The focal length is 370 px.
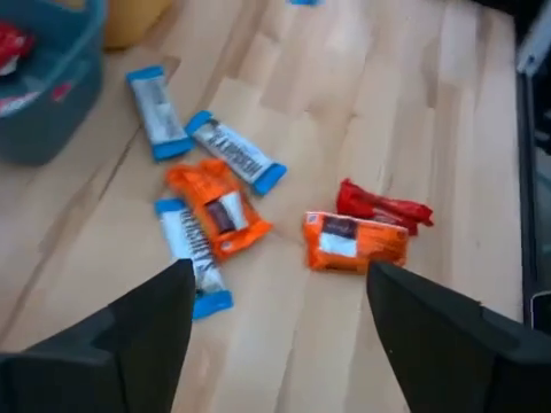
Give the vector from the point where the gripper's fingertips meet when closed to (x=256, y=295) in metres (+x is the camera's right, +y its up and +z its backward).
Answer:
(-0.017, -0.047, -0.170)

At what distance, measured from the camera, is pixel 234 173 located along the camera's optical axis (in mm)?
317

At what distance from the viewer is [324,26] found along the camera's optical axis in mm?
432

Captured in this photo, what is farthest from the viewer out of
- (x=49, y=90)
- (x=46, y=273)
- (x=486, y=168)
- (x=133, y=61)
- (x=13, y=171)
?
(x=486, y=168)

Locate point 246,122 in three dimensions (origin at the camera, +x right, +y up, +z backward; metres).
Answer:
(-0.028, 0.079, -0.348)

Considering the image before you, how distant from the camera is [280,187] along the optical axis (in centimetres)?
32.5

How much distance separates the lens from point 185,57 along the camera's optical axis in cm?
36.4

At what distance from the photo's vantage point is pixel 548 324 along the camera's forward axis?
11.81 inches

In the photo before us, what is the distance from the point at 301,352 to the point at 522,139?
1.126ft

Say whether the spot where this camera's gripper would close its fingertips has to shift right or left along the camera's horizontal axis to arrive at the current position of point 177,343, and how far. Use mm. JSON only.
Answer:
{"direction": "left", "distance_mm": 25}

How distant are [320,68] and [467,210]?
20.5 centimetres

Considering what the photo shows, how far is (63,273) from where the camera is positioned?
0.830 feet

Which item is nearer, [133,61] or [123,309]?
[123,309]

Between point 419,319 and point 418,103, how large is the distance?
0.376 meters

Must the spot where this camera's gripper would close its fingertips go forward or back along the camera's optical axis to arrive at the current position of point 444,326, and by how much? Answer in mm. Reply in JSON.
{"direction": "back", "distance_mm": 37}

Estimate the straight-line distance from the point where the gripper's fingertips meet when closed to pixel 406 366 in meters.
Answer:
0.040

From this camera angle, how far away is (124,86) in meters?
0.331

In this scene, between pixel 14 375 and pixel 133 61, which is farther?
pixel 133 61

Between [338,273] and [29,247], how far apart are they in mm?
234

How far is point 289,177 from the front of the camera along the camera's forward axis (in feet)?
1.090

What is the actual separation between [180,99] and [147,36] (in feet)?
0.279

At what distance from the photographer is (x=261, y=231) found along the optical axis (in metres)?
0.292

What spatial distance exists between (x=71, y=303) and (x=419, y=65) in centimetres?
42.7

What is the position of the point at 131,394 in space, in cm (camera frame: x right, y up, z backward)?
(-2.5, -3.2, -6.1)

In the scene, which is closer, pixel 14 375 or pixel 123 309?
pixel 14 375

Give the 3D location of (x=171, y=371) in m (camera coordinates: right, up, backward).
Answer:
(-0.024, -0.037, -0.082)

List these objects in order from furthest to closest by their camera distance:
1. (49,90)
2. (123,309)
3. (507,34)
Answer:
(507,34) → (49,90) → (123,309)
